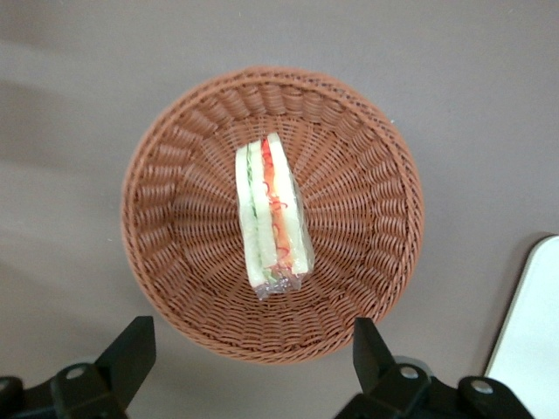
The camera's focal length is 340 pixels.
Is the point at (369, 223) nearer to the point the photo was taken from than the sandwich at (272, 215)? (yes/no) no
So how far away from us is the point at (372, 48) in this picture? In camera coordinates, the point at (372, 48) has a depth of 0.352 metres.
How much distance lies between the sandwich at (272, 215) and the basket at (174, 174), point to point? The distance separating the sandwich at (272, 215) and the basket at (174, 174) is roughly 0.138 metres.
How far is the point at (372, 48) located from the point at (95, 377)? The real-world distance between the point at (372, 48) and the point at (95, 377) is approximately 0.367 metres.
